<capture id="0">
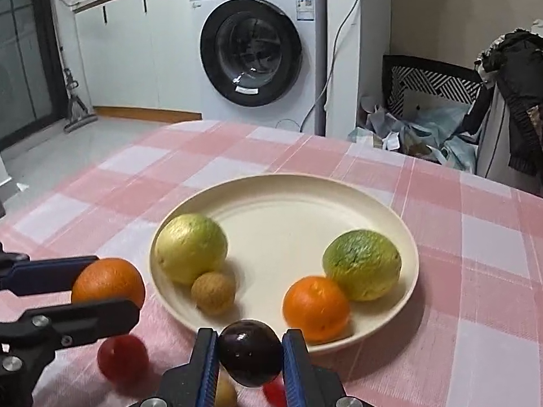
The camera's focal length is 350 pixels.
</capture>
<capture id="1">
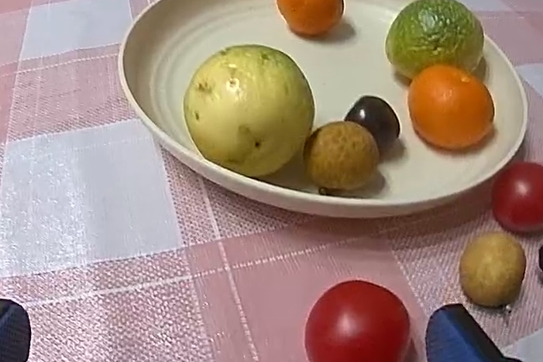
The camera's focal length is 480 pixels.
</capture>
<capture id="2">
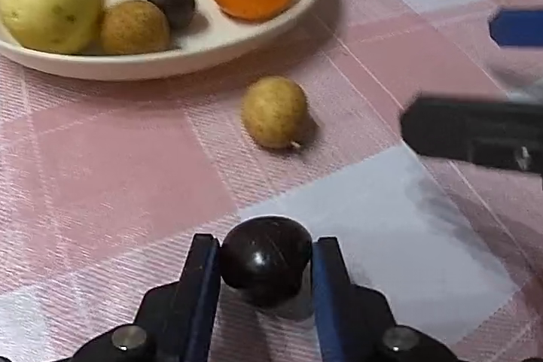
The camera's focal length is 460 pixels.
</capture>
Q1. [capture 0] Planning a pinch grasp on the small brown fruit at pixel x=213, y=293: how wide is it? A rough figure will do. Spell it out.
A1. Three centimetres

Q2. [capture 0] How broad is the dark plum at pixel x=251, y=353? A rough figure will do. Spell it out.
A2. Two centimetres

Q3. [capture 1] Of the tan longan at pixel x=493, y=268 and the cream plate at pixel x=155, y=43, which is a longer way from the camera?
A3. The cream plate

